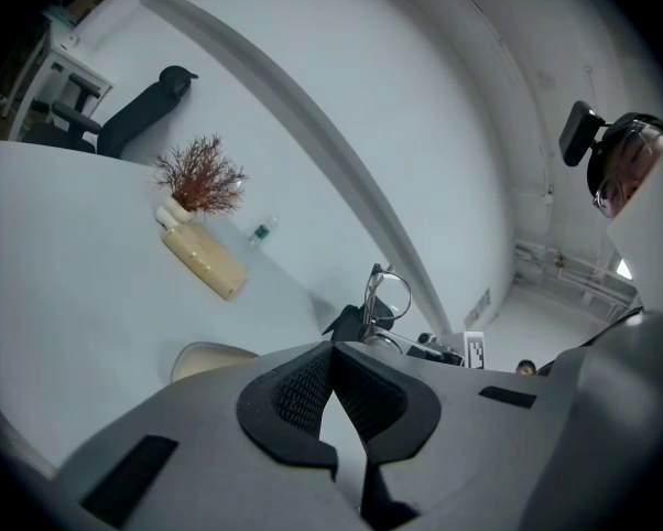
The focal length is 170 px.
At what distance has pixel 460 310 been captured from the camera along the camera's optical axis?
1518mm

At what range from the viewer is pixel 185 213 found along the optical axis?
0.333 metres

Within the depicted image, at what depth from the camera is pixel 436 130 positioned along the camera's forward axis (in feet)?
2.654

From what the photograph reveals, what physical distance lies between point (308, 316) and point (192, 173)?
0.698m

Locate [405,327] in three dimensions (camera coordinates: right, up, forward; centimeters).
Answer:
(72.6, -61.1, 150.0)

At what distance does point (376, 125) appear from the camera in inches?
28.14

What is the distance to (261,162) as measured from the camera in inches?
29.71

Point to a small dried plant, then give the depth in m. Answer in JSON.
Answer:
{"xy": [200, 177], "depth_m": 0.292}

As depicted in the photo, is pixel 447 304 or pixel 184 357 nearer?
pixel 184 357

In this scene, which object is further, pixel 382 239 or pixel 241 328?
pixel 382 239

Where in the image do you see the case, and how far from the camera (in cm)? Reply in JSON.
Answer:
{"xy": [200, 359], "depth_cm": 17.4}

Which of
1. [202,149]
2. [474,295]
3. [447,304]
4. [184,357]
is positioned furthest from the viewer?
[474,295]

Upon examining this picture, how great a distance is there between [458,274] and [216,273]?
171.2 cm

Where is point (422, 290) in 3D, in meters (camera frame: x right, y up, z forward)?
(0.824, -0.227, 1.398)

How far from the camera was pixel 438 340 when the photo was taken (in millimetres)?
215

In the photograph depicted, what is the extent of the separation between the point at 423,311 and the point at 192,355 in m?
1.770

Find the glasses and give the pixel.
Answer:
[384,299]

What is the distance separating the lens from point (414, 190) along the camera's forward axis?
2.964 ft

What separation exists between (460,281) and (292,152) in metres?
1.717

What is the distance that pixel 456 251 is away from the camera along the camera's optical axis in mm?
1192
